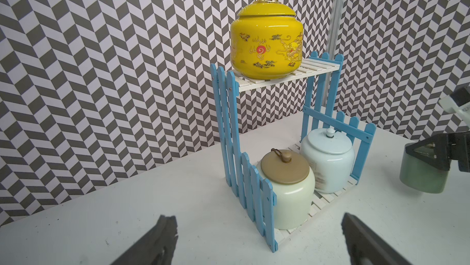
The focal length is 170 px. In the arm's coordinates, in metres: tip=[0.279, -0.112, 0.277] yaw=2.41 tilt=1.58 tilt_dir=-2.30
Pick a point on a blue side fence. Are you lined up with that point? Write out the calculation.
Blue side fence: at (253, 195)
Where the gripper would land if lowered straight down: below the picture
Gap right in the picture ~ 0.002 m
Gap up in the picture ~ 0.163 m
Picture right, in the arm's axes = (cos(yaw), sin(yaw)) = (cos(2.41), sin(2.41)) = (-0.744, 0.668)
Picture up, in the arm's axes = (-sin(yaw), cos(yaw)) = (-0.668, -0.744)
Move = gap right * picture right + gap up * picture up = 0.002 * (-0.744, 0.668) + 0.163 * (-0.668, -0.744) = (-0.110, -0.120) m
Target = tip + move = (0.279, -0.112) + (-0.110, -0.120) = (0.169, -0.232) m
Distance to move = sqrt((-0.110)**2 + (-0.120)**2) = 0.163 m
Lined up (within 0.02 m)? 0.163 >= 0.02, so no
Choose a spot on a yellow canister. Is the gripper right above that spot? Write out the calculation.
Yellow canister: at (267, 30)
Where the gripper would land if lowered straight down: below the picture
Gap right in the picture ~ 0.032 m
Gap up in the picture ~ 0.221 m
Picture right, in the arm's axes = (cos(yaw), sin(yaw)) = (cos(2.41), sin(2.41)) = (-0.744, 0.668)
Picture up, in the arm's axes = (-sin(yaw), cos(yaw)) = (-0.668, -0.744)
Move = gap right * picture right + gap up * picture up = 0.032 * (-0.744, 0.668) + 0.221 * (-0.668, -0.744) = (-0.171, -0.143) m
Target = tip + move = (0.279, -0.112) + (-0.171, -0.143) = (0.108, -0.255) m
Distance to move = sqrt((-0.171)**2 + (-0.143)**2) = 0.223 m
Lined up (within 0.02 m)? 0.223 >= 0.02, so no
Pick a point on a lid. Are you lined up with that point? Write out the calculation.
Lid: at (284, 165)
Where the gripper would land if lowered straight down: below the picture
Gap right in the picture ~ 0.066 m
Gap up in the picture ~ 0.215 m
Picture right, in the arm's axes = (cos(yaw), sin(yaw)) = (cos(2.41), sin(2.41)) = (-0.744, 0.668)
Picture up, in the arm's axes = (-sin(yaw), cos(yaw)) = (-0.668, -0.744)
Move = gap right * picture right + gap up * picture up = 0.066 * (-0.744, 0.668) + 0.215 * (-0.668, -0.744) = (-0.193, -0.116) m
Target = tip + move = (0.279, -0.112) + (-0.193, -0.116) = (0.086, -0.228) m
Distance to move = sqrt((-0.193)**2 + (-0.116)**2) = 0.225 m
Lined up (within 0.02 m)? 0.225 >= 0.02, so no
